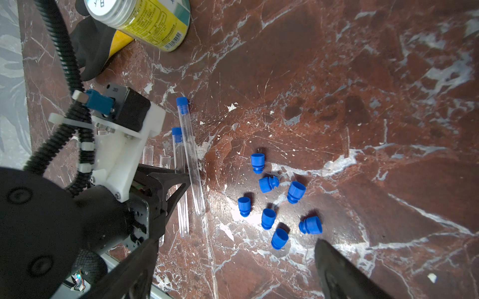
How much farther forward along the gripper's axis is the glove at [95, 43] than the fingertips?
28.0 cm

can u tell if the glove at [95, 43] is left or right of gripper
Left

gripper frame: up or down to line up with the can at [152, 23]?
Up

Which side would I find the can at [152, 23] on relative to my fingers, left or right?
Left

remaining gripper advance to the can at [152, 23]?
17.3 cm

